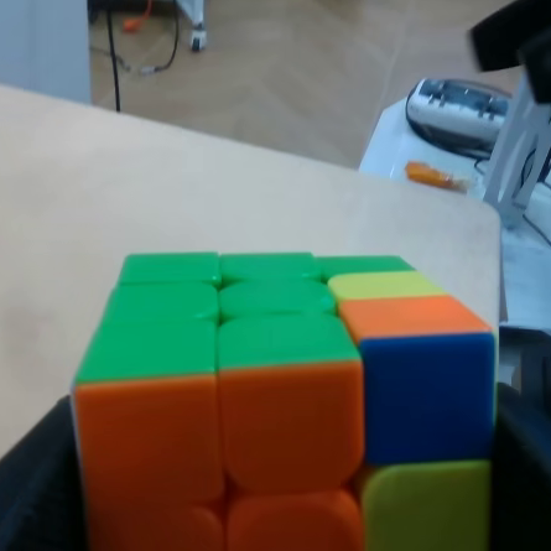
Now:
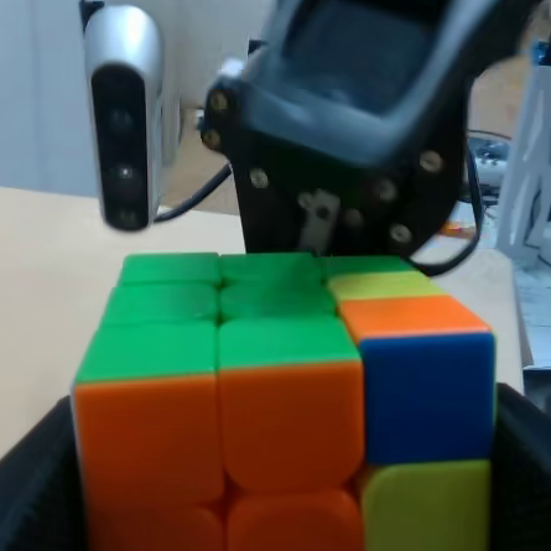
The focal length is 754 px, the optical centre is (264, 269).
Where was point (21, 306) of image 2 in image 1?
[0, 208]
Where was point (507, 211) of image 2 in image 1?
[498, 168]
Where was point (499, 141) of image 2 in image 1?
[499, 97]
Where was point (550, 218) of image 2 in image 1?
[540, 179]
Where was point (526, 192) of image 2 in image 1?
[519, 152]
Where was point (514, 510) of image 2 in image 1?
on the gripper
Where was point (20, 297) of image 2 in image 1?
out of view
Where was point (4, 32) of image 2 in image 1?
out of view
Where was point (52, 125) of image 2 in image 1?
[44, 26]
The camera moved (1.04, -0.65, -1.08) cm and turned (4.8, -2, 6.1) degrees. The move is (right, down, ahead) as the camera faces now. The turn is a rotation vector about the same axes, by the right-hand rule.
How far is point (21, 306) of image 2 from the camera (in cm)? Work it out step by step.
In image 1: (0, 208)
Lens distortion: small
With the camera's turn undone = (0, 208) rotated by (-4.8, 2, -6.1) degrees = (28, 298)
Parallax in y = 298 - 306 = -8 px, too small to triangulate
Depth by eye ≈ 67.3 cm
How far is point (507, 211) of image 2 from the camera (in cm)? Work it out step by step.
In image 1: (498, 168)
Lens distortion: small
With the camera's turn undone = (498, 168) rotated by (-4.8, 2, -6.1) degrees = (516, 205)
Parallax in x = 516 - 507 = 9 px, too small to triangulate
Depth by eye ≈ 105.5 cm
